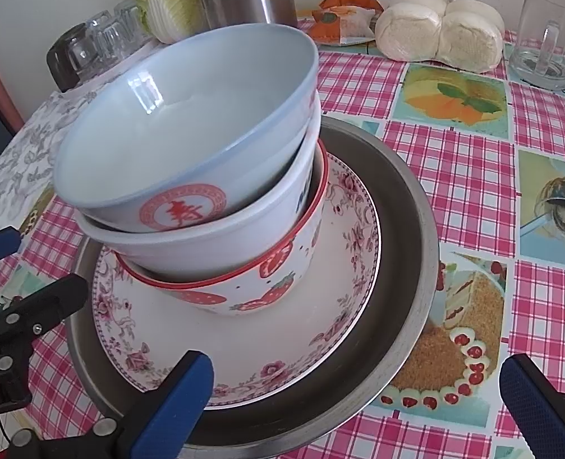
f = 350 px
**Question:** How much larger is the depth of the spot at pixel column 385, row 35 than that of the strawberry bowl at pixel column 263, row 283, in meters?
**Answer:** Approx. 0.187 metres.

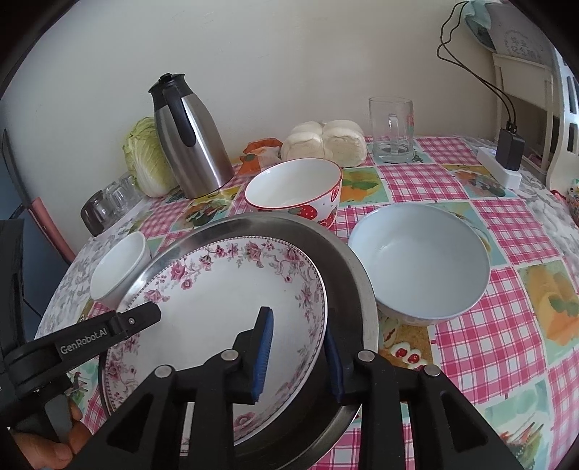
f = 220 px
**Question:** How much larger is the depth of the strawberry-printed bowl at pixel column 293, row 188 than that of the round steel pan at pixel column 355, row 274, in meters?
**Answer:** Approx. 0.146 metres.

